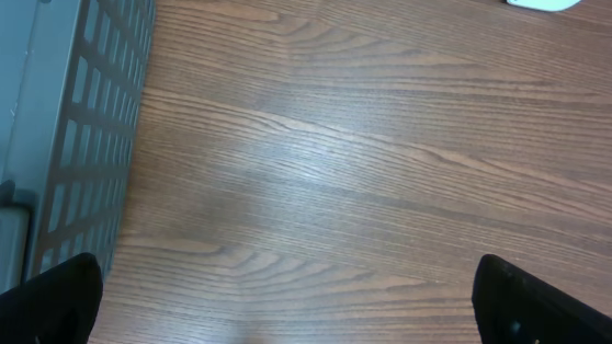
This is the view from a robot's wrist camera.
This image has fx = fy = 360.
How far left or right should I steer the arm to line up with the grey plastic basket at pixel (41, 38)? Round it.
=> left 0.11 metres
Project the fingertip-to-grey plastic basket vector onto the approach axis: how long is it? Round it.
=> 0.09 metres
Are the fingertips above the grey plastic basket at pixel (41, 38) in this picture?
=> no
